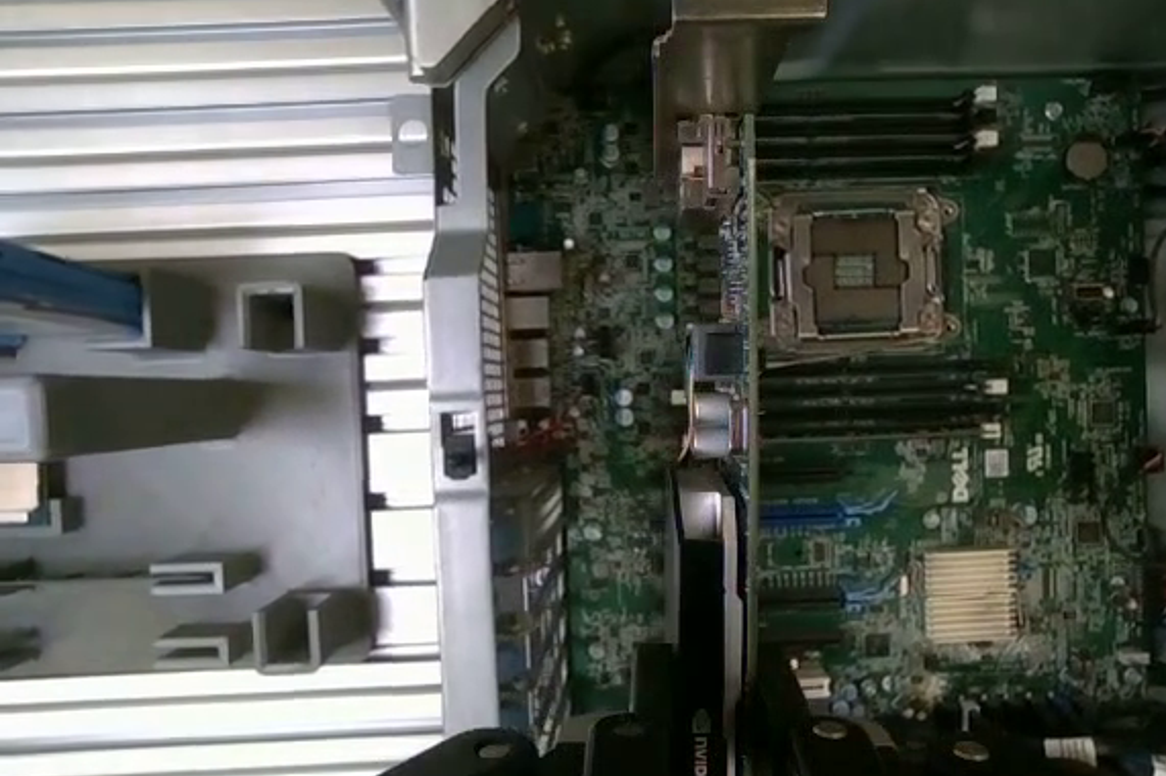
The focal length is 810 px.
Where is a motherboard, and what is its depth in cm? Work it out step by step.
Location: (942, 313)
Edge pixels: (558, 420), (1142, 388)
Size in pixels = √((1142 − 558)² + (420 − 388)²) = 585 px
Real size ≈ 28.4 cm
Distance = focal length × real size / size in pixels = 810 × 28.4 / 585 = 39.3 cm
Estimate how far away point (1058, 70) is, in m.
0.38
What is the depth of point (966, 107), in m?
0.37
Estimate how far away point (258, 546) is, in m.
0.40
